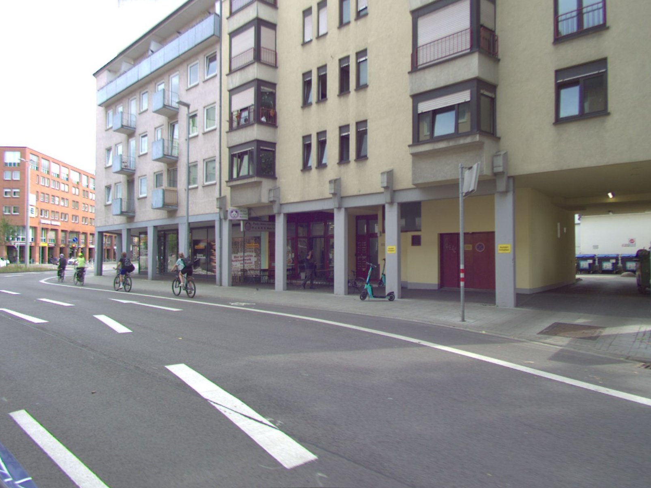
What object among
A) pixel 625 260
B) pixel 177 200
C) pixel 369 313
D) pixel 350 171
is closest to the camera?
pixel 369 313

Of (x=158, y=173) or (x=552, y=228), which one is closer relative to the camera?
(x=552, y=228)

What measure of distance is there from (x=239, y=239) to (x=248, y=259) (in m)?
1.46

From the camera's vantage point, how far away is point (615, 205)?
60.8ft

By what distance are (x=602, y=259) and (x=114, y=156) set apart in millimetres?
36371

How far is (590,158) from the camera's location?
1062 centimetres

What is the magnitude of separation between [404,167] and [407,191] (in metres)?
0.80

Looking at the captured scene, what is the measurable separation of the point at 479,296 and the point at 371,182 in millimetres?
5388

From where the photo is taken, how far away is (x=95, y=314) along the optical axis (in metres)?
10.9

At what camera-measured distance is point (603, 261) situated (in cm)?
3024

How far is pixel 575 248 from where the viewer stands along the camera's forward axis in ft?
65.3

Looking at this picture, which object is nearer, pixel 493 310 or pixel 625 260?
pixel 493 310

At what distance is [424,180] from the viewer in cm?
1275

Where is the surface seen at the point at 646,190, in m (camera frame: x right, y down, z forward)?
(11.12, -1.79, 14.46)

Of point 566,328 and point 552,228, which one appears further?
point 552,228

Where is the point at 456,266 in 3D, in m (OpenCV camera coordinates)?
(4.95, 0.83, 15.61)

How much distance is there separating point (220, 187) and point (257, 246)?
14.0 ft

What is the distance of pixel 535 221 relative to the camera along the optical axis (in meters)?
14.0

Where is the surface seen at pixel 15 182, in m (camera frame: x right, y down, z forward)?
(-60.06, -11.63, 76.70)

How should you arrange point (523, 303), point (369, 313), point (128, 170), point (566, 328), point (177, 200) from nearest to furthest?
point (566, 328)
point (369, 313)
point (523, 303)
point (177, 200)
point (128, 170)

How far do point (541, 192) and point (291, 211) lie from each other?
953 cm

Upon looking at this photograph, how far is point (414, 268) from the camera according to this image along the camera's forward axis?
16.4m

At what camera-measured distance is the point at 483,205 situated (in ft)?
48.5
